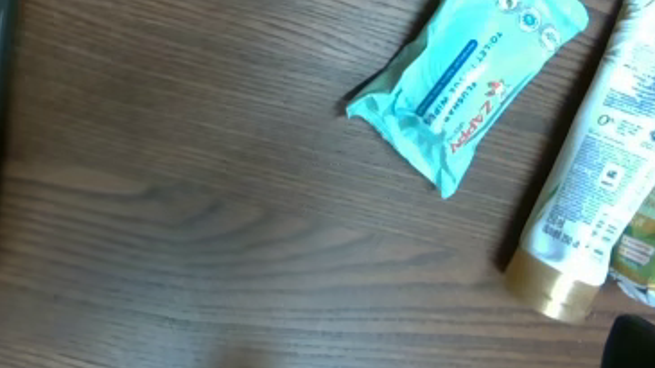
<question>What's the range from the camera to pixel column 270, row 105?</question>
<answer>33.8 centimetres</answer>
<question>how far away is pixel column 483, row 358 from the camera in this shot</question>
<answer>38.4 centimetres</answer>
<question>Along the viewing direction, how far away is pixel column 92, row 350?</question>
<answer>36.4 centimetres</answer>
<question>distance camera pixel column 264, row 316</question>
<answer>36.7 centimetres</answer>
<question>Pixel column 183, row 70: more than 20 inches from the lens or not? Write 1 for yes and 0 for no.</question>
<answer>0</answer>
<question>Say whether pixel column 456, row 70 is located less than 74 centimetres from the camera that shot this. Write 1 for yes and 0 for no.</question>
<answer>1</answer>
